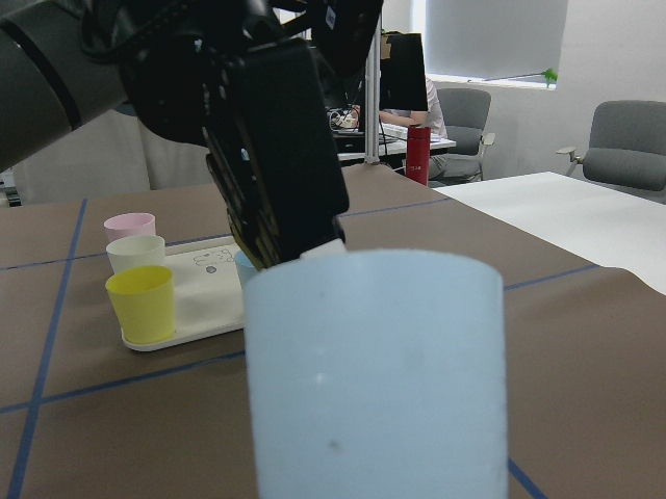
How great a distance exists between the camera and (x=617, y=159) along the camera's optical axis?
253.5cm

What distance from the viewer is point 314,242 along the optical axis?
21.1 centimetres

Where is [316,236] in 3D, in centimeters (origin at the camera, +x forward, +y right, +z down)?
(21.0, -0.8, -0.5)

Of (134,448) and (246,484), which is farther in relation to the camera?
(134,448)

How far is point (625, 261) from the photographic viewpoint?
3.356ft

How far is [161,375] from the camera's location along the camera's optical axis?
543 millimetres

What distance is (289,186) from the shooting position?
0.199 m

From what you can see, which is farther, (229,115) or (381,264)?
(229,115)

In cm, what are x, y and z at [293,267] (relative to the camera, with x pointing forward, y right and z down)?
(14.3, -1.2, 0.6)

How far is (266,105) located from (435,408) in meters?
0.125

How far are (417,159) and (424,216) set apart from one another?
37.2 centimetres

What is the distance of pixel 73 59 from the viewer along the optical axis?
0.289 meters

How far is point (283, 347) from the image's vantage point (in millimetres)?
143

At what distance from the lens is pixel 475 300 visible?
14.4 centimetres

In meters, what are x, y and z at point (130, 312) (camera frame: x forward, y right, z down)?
(0.563, -0.238, 0.076)

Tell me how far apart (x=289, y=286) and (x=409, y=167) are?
1.273 m

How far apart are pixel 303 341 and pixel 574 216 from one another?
1.327 m

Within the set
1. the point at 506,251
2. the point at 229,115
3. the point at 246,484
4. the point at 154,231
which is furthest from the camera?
the point at 506,251

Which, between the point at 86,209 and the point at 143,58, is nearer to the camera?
the point at 143,58

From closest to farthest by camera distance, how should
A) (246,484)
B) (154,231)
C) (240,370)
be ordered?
1. (246,484)
2. (240,370)
3. (154,231)

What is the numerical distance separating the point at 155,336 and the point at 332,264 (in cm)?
50.9

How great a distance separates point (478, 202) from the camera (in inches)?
56.05

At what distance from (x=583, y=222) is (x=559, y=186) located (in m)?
0.353
